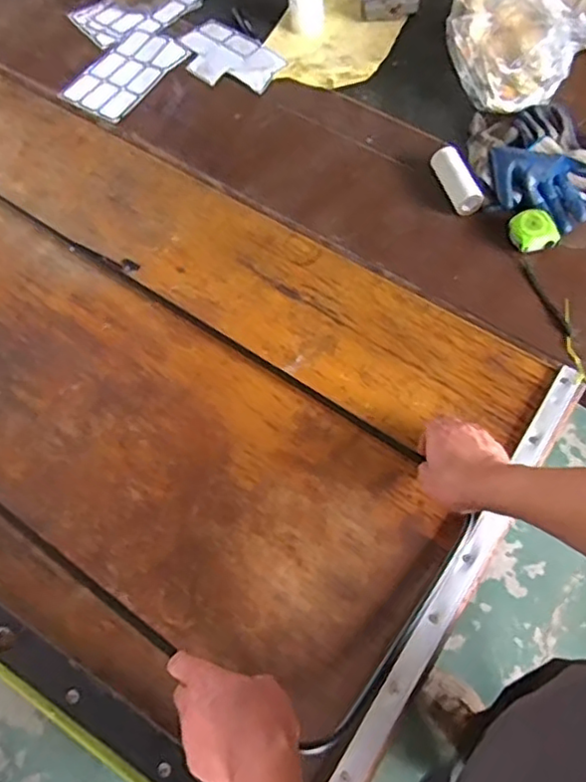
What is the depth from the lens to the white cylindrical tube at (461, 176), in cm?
93.1
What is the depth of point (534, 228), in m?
0.877
